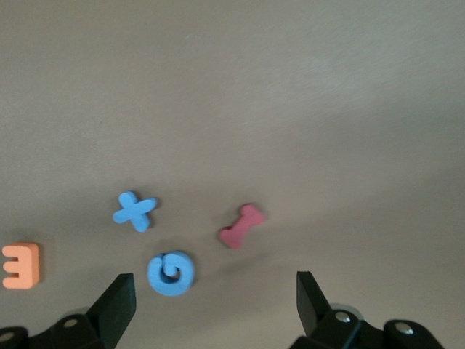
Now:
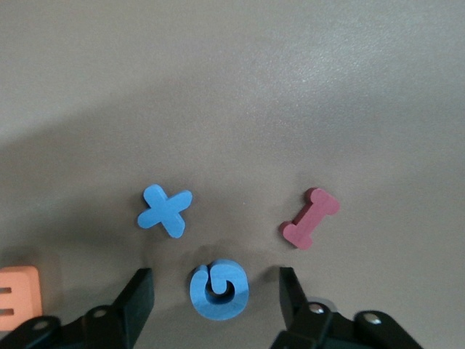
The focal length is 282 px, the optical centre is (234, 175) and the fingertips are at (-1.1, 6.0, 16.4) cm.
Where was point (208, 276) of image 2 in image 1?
[161, 262]
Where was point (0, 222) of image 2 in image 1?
[12, 208]
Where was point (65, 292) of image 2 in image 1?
[57, 265]
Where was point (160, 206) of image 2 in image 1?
[130, 208]
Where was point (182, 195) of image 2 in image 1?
[147, 201]
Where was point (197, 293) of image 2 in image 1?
[153, 274]
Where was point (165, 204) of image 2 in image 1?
[134, 207]
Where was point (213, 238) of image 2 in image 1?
[169, 234]
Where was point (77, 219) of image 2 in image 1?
[69, 211]
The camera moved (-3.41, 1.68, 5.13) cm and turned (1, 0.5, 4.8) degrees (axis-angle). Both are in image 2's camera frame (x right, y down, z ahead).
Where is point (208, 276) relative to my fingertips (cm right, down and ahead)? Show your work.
Match in image 1: (161, 262)
Lens distortion: small
With the camera's turn undone = (161, 262) rotated by (-1, -0.5, -4.8) degrees = (166, 274)
Shift in x = 166 - 208 = -42 px
Pixels from centre = 166 - 234 = -68 px
Depth = (focal length × move right - pixels from centre × move ahead) / shift = (282 × (-3.41) - (-68) × 5.13) / (-42) = (-961.62 - (-348.84)) / (-42) = -612.78 / (-42) = 14.6 cm
Right of the camera = (x - centre x) × depth / focal length = (208 - 234) × 14.6 / 282 = -1.3 cm
Down from the camera = (y - centre y) × depth / focal length = (276 - 175) × 14.6 / 282 = 5.2 cm
Offset = (right, down, depth) - fingertips = (-1.3, 5.2, 14.6) - (-1.1, 6.0, 16.4) = (-0.2, -0.8, -1.8) cm
If I closed now, would that point be between the fingertips? yes
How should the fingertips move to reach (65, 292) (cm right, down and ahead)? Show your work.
Match in image 1: (57, 265)
Lens distortion: small
With the camera's turn undone = (57, 265) rotated by (-1, -0.5, -4.8) degrees = (61, 286)
Shift in y = 286 - 292 = -6 px, too small to triangulate
Depth ≈ 15.5 cm
Right of the camera = (x - centre x) × depth / focal length = (65 - 234) × 15.5 / 282 = -9.3 cm
Down from the camera = (y - centre y) × depth / focal length = (292 - 175) × 15.5 / 282 = 6.4 cm
Offset = (right, down, depth) - fingertips = (-9.3, 6.4, 15.5) - (-1.1, 6.0, 16.4) = (-8.2, 0.4, -0.9) cm
If I closed now, would that point be between the fingertips? no
